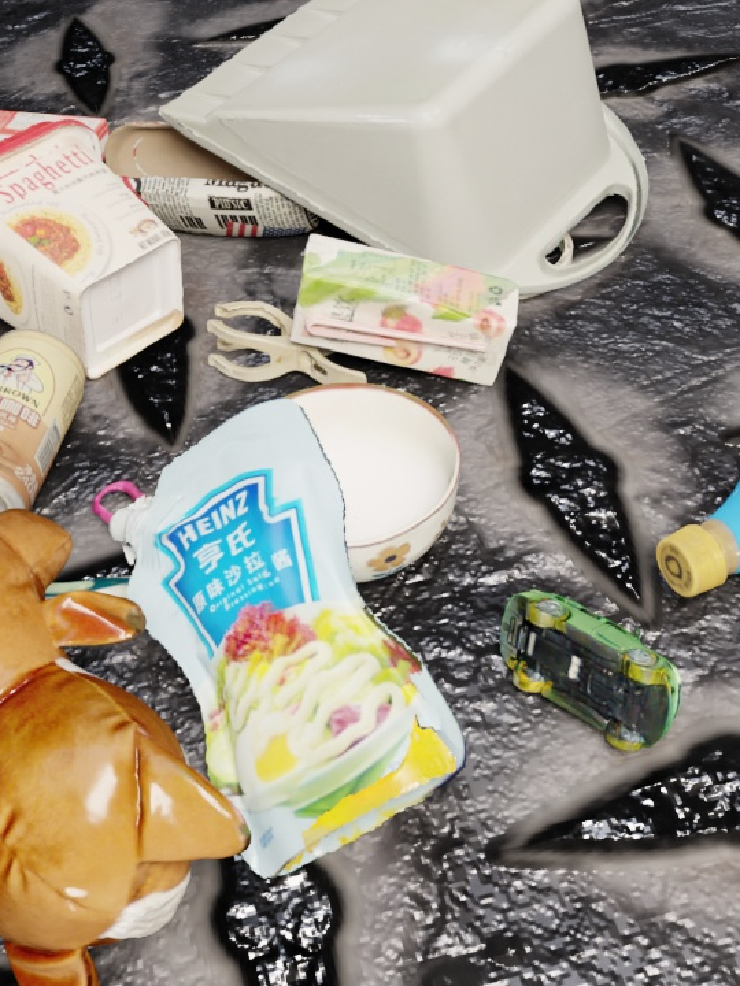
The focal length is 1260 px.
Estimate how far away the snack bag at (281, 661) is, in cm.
54.0
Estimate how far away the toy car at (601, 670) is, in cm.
55.0
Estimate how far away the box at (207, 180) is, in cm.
83.3
